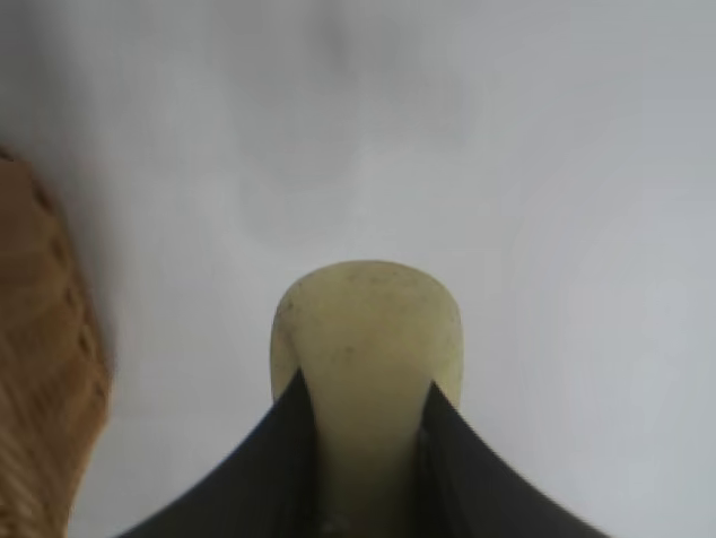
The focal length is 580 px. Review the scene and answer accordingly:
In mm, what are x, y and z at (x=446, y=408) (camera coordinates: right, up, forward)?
(15, -24, 98)

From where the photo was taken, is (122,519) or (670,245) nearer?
(670,245)

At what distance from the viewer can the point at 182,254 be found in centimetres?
24.7

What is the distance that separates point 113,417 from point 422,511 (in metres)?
0.237

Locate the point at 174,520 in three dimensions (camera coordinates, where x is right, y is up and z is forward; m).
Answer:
(-0.021, -0.029, 0.066)

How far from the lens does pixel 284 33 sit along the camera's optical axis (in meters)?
0.208

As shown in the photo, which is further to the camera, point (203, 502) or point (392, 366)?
point (392, 366)

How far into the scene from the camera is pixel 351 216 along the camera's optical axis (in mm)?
231

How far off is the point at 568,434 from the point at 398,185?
133 mm

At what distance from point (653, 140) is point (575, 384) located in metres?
0.104

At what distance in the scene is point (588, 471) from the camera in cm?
25.7

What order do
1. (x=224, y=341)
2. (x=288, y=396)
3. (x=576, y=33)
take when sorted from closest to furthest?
(x=288, y=396)
(x=576, y=33)
(x=224, y=341)

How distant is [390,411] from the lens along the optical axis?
0.313ft

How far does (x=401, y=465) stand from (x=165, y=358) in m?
0.201

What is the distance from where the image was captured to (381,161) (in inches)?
8.68

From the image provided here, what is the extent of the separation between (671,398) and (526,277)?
82mm

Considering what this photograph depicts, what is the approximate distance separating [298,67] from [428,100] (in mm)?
49

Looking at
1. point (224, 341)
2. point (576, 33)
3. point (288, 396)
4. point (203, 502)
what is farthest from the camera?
point (224, 341)

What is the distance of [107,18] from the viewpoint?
0.215 metres

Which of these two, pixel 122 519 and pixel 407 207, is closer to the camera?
pixel 407 207

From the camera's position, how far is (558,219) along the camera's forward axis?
0.723 feet

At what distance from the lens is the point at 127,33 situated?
0.708 feet

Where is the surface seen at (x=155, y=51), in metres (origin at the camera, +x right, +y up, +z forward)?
(-0.076, 0.082, 0.217)
